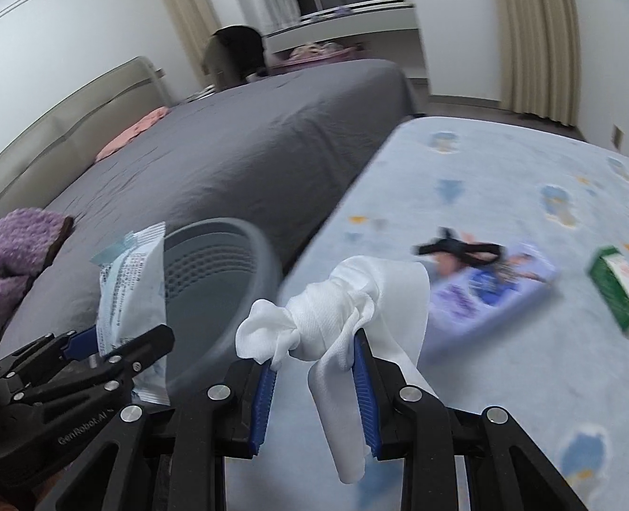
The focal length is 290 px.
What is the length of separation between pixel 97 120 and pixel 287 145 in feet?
6.678

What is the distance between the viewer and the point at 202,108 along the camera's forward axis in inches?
49.06

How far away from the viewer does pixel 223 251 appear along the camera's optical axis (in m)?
0.401

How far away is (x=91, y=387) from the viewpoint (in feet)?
0.309

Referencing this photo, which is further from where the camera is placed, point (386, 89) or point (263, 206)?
point (386, 89)

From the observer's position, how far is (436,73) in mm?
1594

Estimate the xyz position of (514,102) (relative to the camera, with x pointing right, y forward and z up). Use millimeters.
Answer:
(1249, 1317, 988)

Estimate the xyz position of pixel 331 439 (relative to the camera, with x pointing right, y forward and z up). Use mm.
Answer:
(8, 109, -81)

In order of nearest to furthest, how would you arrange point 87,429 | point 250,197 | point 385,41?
point 87,429 → point 250,197 → point 385,41

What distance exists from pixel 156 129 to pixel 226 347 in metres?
1.623

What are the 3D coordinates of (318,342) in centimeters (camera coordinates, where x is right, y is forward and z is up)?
(0.2, 11.7, -3.6)

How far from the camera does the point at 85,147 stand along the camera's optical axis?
1580mm

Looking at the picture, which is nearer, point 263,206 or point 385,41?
point 263,206

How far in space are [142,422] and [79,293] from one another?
0.460 m

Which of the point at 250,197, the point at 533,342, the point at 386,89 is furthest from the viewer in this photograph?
the point at 386,89

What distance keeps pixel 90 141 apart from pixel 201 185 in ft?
6.535

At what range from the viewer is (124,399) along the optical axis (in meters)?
0.094

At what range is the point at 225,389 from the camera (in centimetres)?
7.5

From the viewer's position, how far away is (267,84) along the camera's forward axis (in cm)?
112.0

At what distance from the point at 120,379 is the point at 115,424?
66mm

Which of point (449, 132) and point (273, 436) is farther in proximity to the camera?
point (449, 132)

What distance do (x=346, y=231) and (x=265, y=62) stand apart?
207.7 centimetres

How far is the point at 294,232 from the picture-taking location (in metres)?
0.687
